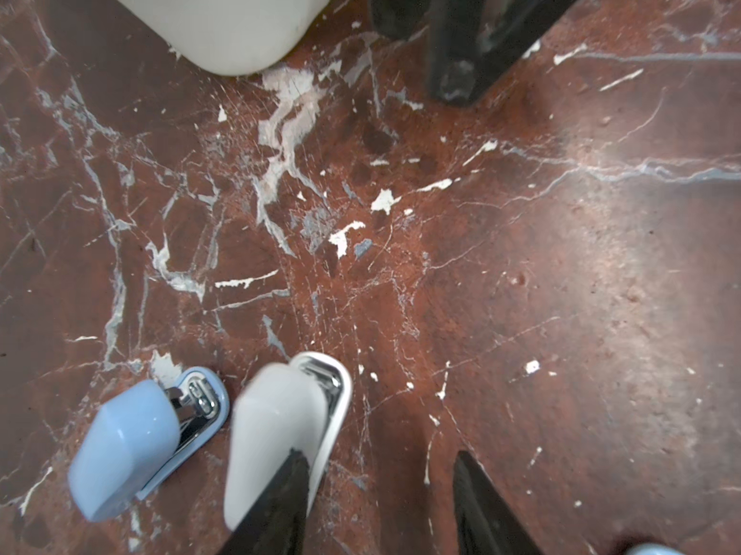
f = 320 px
**Question:** Which horizontal side of the robot's hand does the white stapler @ column 281, row 426 occupy in the photo?
1: right 2: left
**Answer:** 2: left

**Question:** Which horizontal direction in the frame leads the white stapler @ column 281, row 426 to the closed blue stapler @ column 142, row 442?
1: right 2: left
**Answer:** 2: left

**Question:** Would the gripper fingertips overshoot the closed blue stapler @ column 142, row 442 given a forward move of 0.03m?
1: Yes 2: No
**Answer:** 1: Yes

